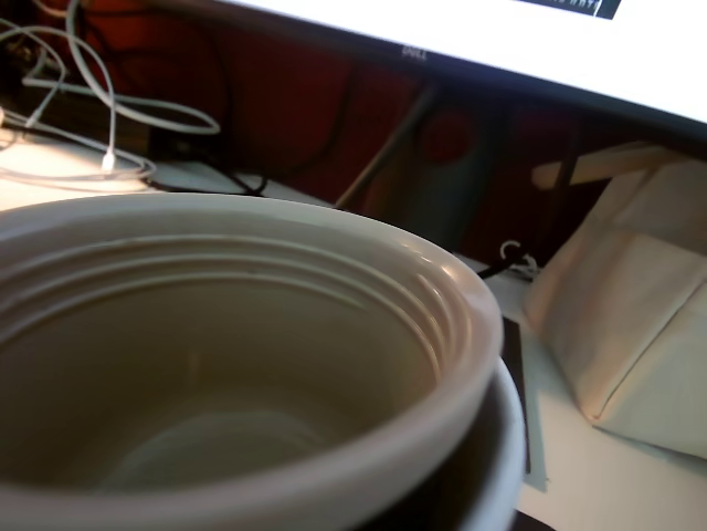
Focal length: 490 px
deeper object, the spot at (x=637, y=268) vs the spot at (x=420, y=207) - The spot at (x=420, y=207)
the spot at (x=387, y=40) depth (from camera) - 21.5 cm
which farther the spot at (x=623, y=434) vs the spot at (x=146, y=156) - The spot at (x=146, y=156)
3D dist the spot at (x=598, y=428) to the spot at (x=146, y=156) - 38.9 cm
